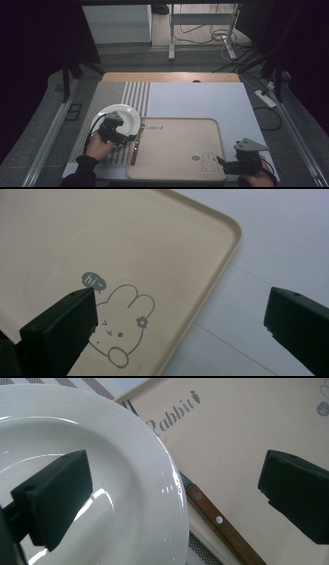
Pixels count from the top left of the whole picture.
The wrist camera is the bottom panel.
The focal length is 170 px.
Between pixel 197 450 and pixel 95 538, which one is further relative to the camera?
pixel 197 450

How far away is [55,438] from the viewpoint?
0.479 feet

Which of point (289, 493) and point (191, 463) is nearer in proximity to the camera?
point (289, 493)

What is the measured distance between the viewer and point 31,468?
0.14m

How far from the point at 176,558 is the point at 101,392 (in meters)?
0.18

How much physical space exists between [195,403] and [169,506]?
0.452 feet

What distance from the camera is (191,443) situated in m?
0.18

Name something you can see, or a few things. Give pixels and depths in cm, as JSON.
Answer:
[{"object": "wooden-handled fork", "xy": [223, 528], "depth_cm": 14.6}, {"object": "beige tray", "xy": [236, 428], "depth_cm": 20.1}]

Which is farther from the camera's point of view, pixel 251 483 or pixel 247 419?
pixel 247 419

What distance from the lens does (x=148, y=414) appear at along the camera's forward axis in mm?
188

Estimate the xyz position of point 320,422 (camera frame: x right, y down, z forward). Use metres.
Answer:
(0.217, -0.068, 0.232)

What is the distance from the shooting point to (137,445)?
0.14 meters

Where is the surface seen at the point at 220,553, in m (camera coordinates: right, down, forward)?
(0.049, 0.070, 0.145)

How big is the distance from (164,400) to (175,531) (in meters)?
0.15

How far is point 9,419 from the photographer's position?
0.13 meters

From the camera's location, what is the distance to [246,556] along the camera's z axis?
0.465ft

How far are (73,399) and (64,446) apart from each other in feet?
0.14

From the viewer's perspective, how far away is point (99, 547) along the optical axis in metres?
0.13
